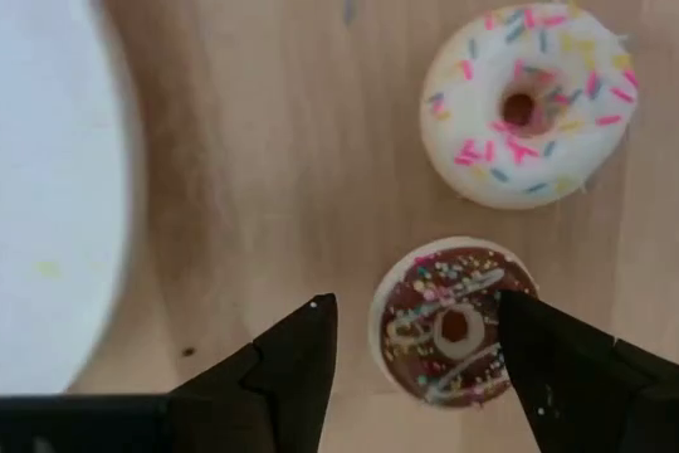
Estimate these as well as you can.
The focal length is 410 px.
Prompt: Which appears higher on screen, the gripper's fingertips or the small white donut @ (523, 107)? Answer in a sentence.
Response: The small white donut @ (523, 107) is higher in the photo.

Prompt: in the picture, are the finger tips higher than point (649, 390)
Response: Yes.

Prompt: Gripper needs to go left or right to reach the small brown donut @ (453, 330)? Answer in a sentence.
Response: Relative to my fingers, the small brown donut @ (453, 330) is on my right.

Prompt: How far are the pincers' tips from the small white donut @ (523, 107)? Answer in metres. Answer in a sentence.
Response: The separation between the fingertips and the small white donut @ (523, 107) measures 0.059 meters.

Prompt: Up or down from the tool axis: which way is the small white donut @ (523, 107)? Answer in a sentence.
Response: To aim directly at the small white donut @ (523, 107), the end effector must shift, in its own frame, up.

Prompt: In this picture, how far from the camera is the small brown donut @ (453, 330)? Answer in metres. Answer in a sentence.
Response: The distance between the camera and the small brown donut @ (453, 330) comes out to 0.108 meters.

